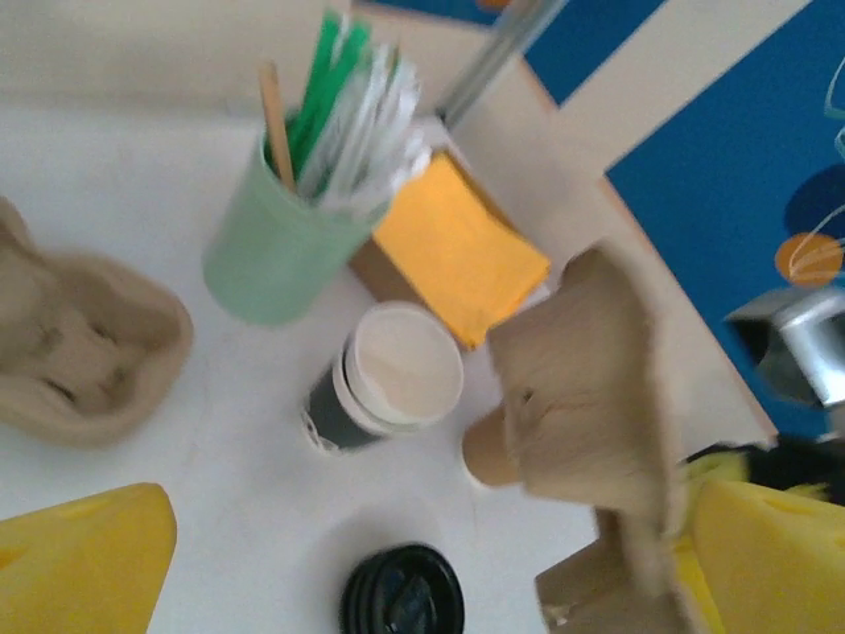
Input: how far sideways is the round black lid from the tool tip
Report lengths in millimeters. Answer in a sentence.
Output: To be in line with the round black lid, the fingertips should slide 17 mm to the left.
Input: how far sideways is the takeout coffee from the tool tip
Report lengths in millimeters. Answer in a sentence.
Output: To be in line with the takeout coffee, the fingertips should slide 23 mm to the left.
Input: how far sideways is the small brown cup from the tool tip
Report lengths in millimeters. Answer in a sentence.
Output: To be in line with the small brown cup, the fingertips should slide 54 mm to the right.
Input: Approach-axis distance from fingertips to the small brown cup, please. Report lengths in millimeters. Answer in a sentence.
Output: Along the tool axis, the small brown cup sits beyond the tool tip by 297 mm.
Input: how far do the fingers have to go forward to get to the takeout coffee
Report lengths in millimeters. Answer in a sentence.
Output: Projected onto the approach axis, the distance from the fingertips to the takeout coffee comes to 224 mm.
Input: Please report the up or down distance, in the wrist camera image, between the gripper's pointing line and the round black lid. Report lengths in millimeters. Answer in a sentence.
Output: The up/down move of the end effector in its own frame that lines it up with the round black lid is 276 mm down.
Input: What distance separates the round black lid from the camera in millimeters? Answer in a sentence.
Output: Relative to the camera, the round black lid sits at a depth of 378 mm.
